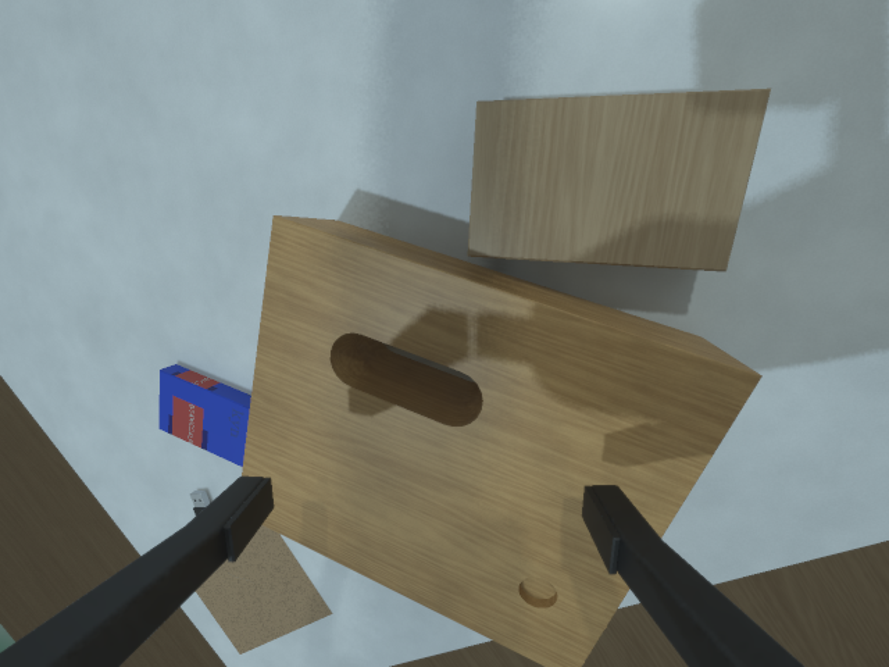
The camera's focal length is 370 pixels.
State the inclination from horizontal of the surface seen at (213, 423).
0°

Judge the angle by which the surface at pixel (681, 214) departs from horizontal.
0°

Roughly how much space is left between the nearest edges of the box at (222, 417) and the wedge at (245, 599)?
2.1 in

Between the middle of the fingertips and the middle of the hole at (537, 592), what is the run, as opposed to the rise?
3.3 in

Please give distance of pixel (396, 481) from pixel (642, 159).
6.8 in

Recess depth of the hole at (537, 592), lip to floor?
0.2 in

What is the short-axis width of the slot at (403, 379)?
1.0 in

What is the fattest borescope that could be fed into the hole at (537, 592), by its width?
0.7 in

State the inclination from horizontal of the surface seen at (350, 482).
0°

